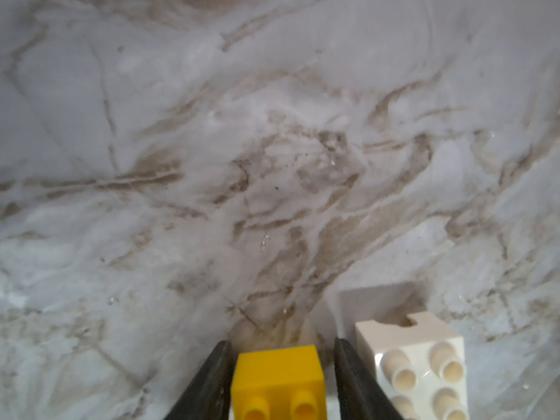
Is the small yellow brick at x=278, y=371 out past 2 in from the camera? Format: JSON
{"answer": true}

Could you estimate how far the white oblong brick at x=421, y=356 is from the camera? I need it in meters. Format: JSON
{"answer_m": 0.082}

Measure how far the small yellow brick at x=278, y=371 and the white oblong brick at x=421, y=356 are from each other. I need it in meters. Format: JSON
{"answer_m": 0.052}

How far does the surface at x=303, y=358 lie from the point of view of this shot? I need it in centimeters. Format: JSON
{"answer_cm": 8.9}

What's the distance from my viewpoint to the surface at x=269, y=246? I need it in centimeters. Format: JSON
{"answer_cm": 9.8}

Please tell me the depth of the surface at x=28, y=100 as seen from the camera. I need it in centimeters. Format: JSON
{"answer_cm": 9.4}

